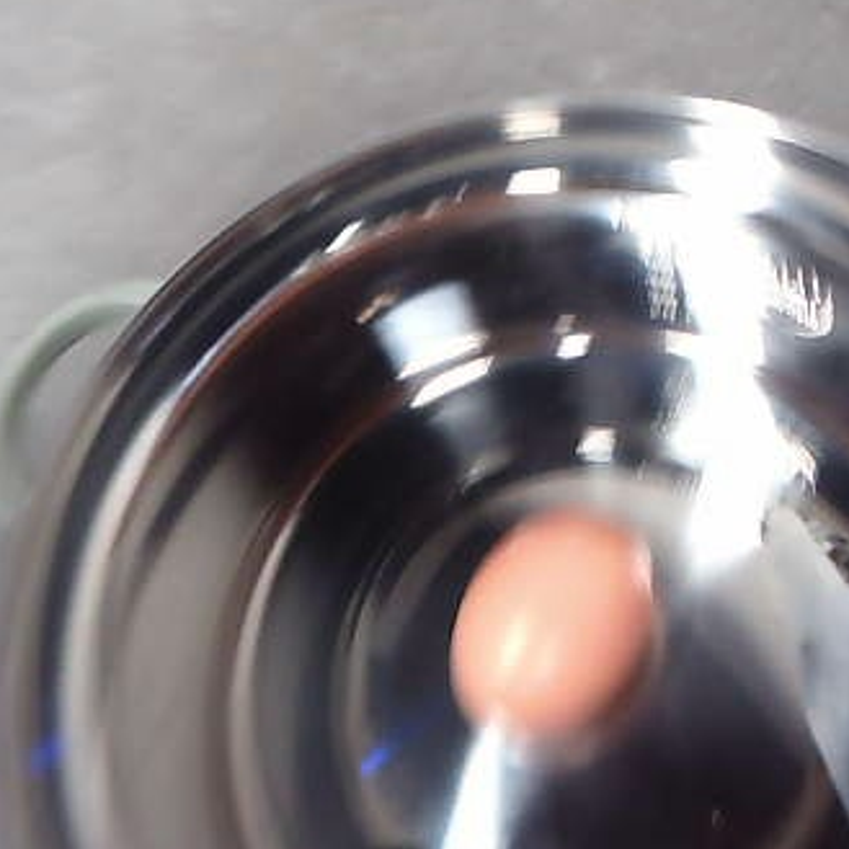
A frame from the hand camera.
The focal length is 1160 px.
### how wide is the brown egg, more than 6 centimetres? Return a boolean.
false

